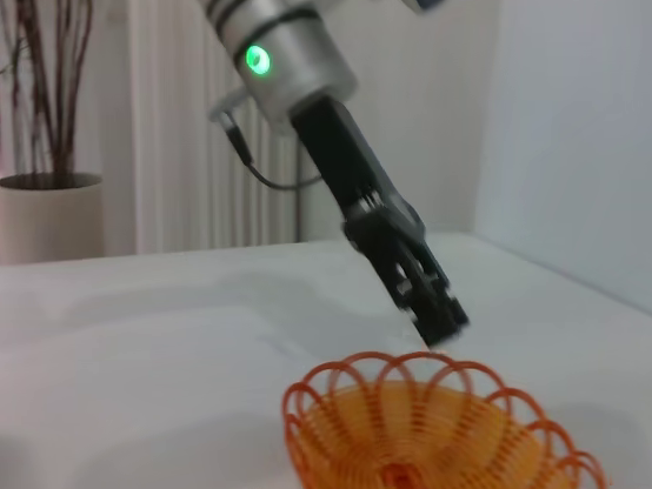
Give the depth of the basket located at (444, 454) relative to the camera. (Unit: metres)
0.35 m
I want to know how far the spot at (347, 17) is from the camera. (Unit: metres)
1.52 m
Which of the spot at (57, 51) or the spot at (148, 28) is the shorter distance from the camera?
the spot at (148, 28)
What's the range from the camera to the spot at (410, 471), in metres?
0.34 m
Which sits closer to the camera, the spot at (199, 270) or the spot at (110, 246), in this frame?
the spot at (199, 270)
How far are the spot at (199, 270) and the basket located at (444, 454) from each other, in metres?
0.37 m
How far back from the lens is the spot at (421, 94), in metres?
1.22 m
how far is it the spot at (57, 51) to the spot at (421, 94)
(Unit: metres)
1.15 m
